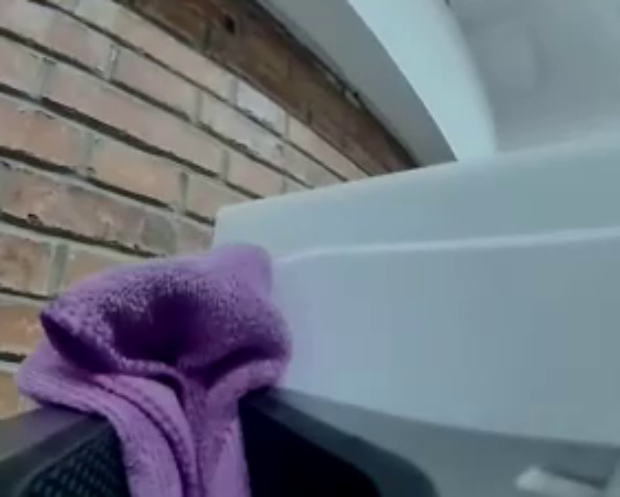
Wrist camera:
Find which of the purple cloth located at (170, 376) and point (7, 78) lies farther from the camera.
Point (7, 78) is further away.
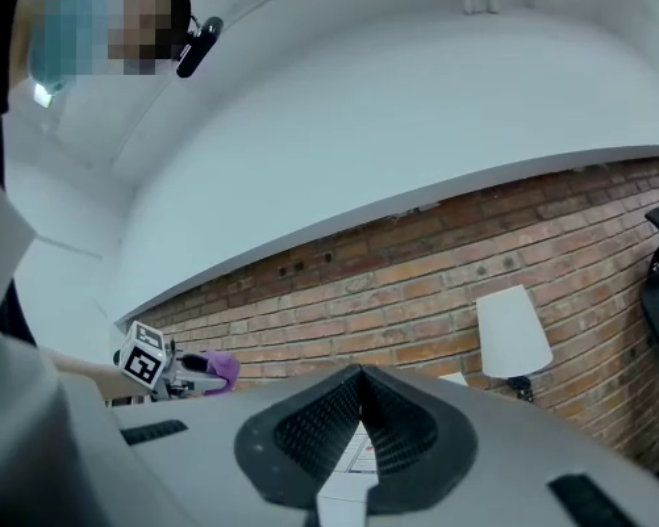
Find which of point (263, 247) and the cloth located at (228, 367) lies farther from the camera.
Point (263, 247) is further away.
